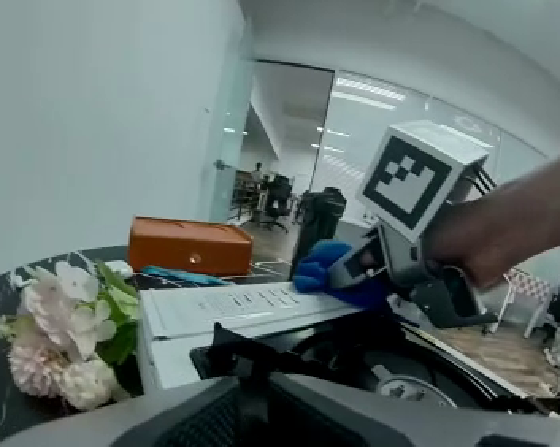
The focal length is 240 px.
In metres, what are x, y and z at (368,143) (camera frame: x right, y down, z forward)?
(0.965, -0.874, 2.548)

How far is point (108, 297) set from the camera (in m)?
0.16

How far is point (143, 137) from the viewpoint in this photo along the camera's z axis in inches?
42.93

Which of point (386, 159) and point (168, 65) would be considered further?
point (168, 65)

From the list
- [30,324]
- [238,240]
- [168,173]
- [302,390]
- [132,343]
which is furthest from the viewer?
[168,173]

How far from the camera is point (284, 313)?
0.20 meters

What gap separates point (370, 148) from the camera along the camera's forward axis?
2555mm

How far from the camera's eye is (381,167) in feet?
0.59

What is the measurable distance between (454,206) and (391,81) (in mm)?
2848

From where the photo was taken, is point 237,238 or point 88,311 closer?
point 88,311

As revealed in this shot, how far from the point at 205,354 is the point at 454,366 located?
0.639 ft

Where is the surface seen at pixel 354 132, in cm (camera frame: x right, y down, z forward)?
(81.5, -99.6, 255.8)

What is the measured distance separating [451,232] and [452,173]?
0.04 m

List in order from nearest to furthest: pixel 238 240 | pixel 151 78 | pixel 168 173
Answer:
pixel 238 240, pixel 151 78, pixel 168 173

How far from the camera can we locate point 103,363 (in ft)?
0.46

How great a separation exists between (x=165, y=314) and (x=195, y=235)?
315 mm

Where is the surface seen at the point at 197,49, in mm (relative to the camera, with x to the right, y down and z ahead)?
(-511, -1179, 1389)

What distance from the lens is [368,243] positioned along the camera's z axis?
214mm

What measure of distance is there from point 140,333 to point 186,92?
5.319 ft

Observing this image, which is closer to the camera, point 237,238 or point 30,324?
point 30,324

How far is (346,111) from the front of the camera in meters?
2.53

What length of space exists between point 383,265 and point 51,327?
27.7cm

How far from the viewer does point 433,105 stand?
7.648 ft
